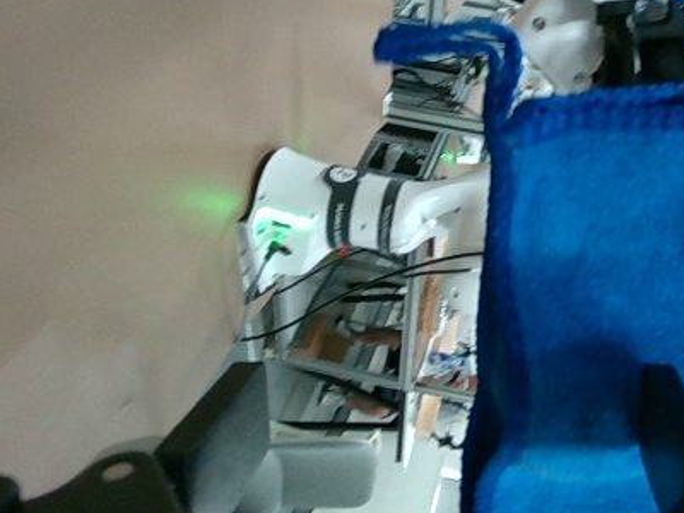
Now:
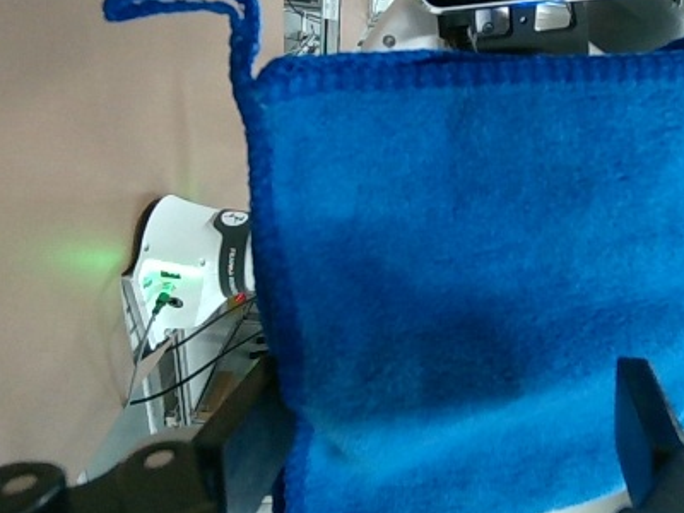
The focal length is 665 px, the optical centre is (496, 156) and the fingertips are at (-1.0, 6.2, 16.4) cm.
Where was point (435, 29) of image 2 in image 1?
[591, 16]
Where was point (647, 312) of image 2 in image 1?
out of view
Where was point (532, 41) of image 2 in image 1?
out of view
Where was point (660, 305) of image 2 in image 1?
out of view
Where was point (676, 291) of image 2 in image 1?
out of view
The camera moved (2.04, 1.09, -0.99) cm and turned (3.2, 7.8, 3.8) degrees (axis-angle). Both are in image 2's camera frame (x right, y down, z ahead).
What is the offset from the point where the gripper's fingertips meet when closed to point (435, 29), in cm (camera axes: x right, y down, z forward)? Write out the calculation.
Match in image 1: (591, 16)
Lens distortion: small
With the camera's turn undone = (591, 16) rotated by (-3.2, -7.8, -3.8) degrees = (491, 53)
Disparity in x = 491 - 435 = 56 px
Pixels from centre = 491 - 496 = -5 px
Depth = (focal length × move right - pixels from centre × move ahead) / disparity = (665 × 2.04 - (-5) × (-0.99)) / 56 = (1356.6 - 4.95) / 56 = 1351.65 / 56 = 24.1 cm
Right of the camera = (x - centre x) × depth / focal length = (435 - 496) × 24.1 / 665 = -2.2 cm
Down from the camera = (y - centre y) × depth / focal length = (29 - 156) × 24.1 / 665 = -4.6 cm
Offset = (right, down, depth) - fingertips = (-2.2, -4.6, 24.1) - (-1.0, 6.2, 16.4) = (-1.2, -10.8, 7.7) cm
Is that point where the fingertips would close? no
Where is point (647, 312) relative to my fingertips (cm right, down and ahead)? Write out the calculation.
Match in image 1: out of view, so can't triangulate
Estimated depth ≈ 14.4 cm
Right of the camera = (x - centre x) × depth / focal length = (647 - 496) × 14.4 / 665 = 3.3 cm
Down from the camera = (y - centre y) × depth / focal length = (312 - 156) × 14.4 / 665 = 3.4 cm
Offset = (right, down, depth) - fingertips = (3.3, 3.4, 14.4) - (-1.0, 6.2, 16.4) = (4.3, -2.8, -2.0) cm
Is that point where the fingertips would close? no
